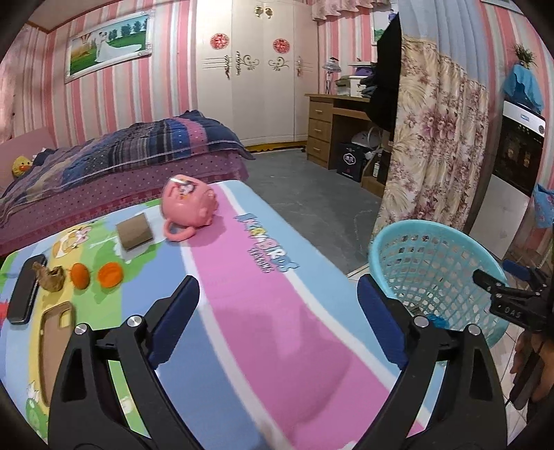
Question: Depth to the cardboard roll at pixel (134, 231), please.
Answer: 26.6 cm.

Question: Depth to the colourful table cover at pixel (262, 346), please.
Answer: 17.1 cm.

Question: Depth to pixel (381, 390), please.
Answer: 12.2 cm.

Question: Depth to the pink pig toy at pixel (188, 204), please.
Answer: 28.6 cm.

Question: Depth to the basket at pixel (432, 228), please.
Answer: 30.7 cm.

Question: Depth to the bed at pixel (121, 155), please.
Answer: 80.6 cm.

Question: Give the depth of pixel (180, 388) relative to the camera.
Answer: 12.6 cm.

